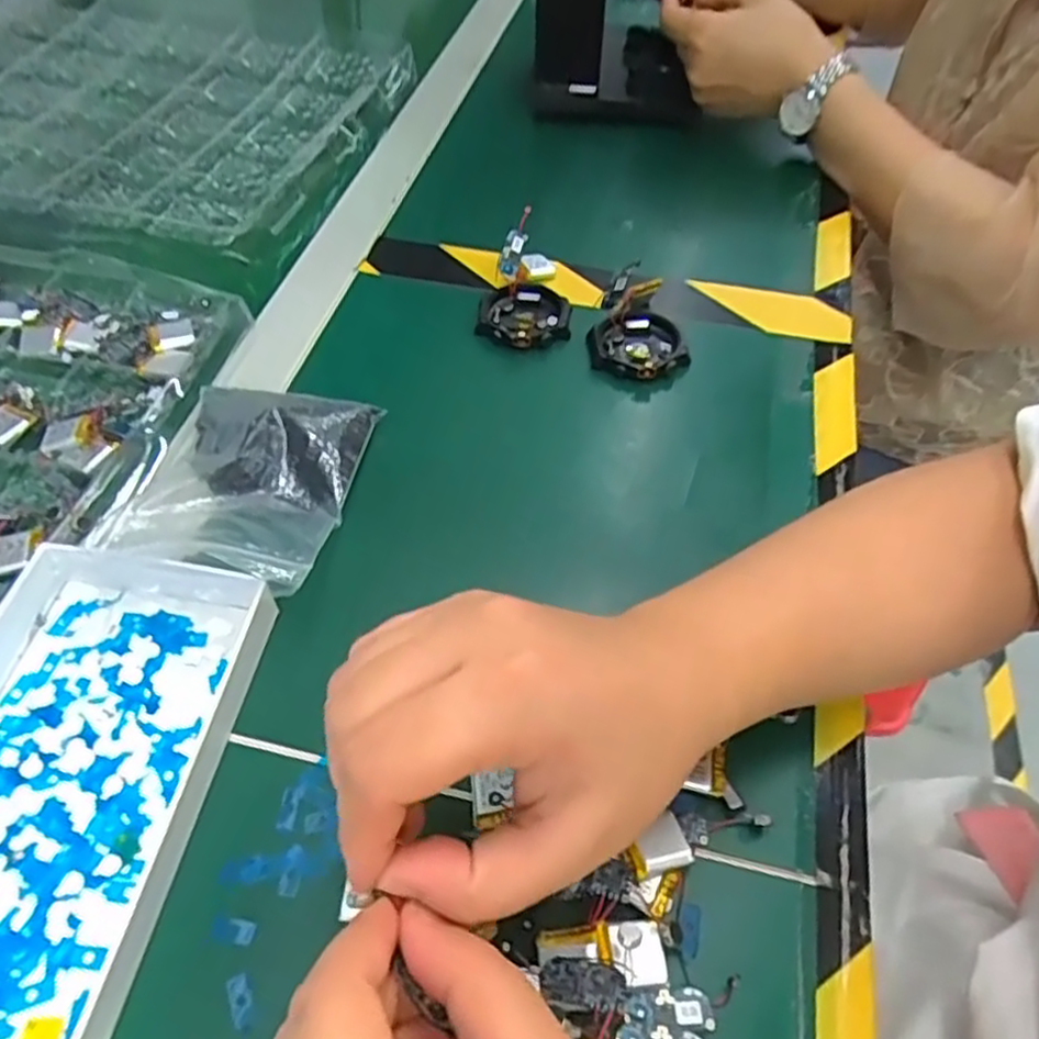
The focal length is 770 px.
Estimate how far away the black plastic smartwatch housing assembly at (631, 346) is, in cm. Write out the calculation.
Opposite edges: (586, 346), (686, 346)
Physical size ≈ 5.6 cm
Size in the image = 686 - 586 = 100 px
Depth = focal length · physical size / size in the image = 770 · 5.6 / 100 = 43.1 cm
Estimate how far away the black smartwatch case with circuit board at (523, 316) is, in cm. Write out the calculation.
Opposite edges: (477, 316), (570, 316)
Physical size ≈ 5.5 cm
Size in the image = 570 - 477 = 93 px
Depth = focal length · physical size / size in the image = 770 · 5.5 / 93 = 45.5 cm
